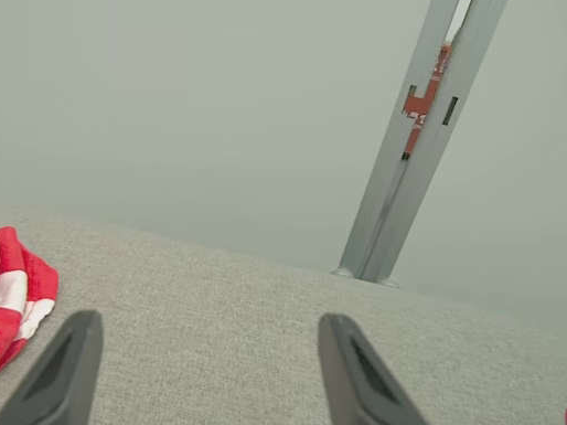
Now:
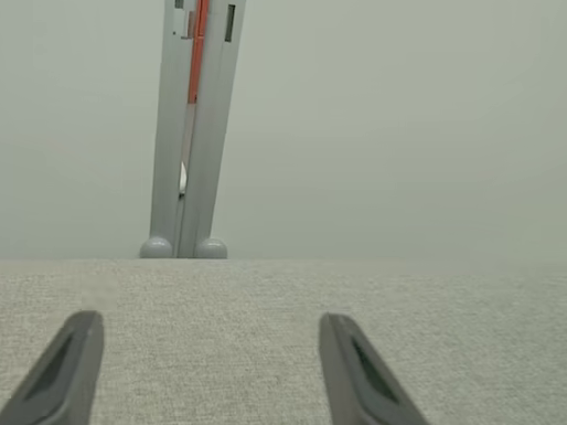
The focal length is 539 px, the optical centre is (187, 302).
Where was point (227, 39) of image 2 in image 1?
[445, 122]
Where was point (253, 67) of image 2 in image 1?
[461, 147]
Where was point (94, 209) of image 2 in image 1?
[299, 234]
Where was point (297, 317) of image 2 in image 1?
[470, 337]
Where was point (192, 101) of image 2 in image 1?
[403, 164]
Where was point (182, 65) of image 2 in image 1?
[402, 136]
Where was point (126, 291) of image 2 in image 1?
[351, 294]
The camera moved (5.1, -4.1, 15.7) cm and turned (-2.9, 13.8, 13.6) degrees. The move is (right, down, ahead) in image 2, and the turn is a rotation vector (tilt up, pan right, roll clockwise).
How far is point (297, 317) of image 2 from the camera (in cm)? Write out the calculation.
Match in image 1: (470, 337)
Lens distortion: small
With the camera's turn undone = (470, 337) rotated by (2.9, -13.8, -13.6) degrees = (319, 261)
Disparity in y = 261 - 317 = -56 px
Pixels from centre = 261 - 302 = -41 px
Depth = (focal length * move down - pixels from centre * move ahead) / disparity = (539 * (-4.1) - (-41) * 15.7) / (-56) = (-2209.9 - (-643.7)) / (-56) = -1566.2 / (-56) = 28.0 cm
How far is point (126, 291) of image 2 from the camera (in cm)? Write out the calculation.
Match in image 1: (351, 294)
Lens distortion: small
With the camera's turn undone = (351, 294) rotated by (2.9, -13.8, -13.6) degrees = (209, 246)
Disparity in x = 209 - 126 = 83 px
Pixels from centre = 209 - 187 = 22 px
Depth = (focal length * move right - pixels from centre * move ahead) / disparity = (539 * 5.1 - 22 * 15.7) / 83 = (2748.9 - 345.4) / 83 = 2403.5 / 83 = 29.0 cm
